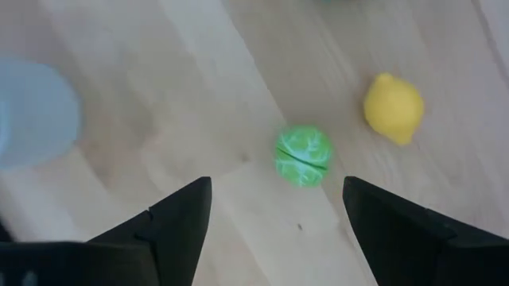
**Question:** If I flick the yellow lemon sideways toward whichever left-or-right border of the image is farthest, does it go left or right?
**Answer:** left

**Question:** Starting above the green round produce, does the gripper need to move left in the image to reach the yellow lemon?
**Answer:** no

